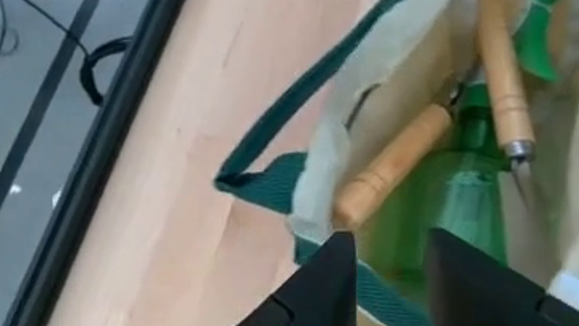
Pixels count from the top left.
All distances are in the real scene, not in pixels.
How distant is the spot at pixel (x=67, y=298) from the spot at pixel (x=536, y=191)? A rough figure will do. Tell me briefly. Roughly 33 cm in a straight line.
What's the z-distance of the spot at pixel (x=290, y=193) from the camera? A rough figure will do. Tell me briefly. Estimated at 19 cm.
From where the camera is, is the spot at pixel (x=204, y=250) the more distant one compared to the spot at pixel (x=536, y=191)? yep
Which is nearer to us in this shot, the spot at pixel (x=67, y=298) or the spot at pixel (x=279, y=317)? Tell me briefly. I'd say the spot at pixel (x=279, y=317).
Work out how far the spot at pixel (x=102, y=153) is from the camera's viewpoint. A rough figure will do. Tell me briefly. 41 cm or so.
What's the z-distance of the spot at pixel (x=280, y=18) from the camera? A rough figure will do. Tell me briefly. The spot at pixel (x=280, y=18) sits about 41 cm away.
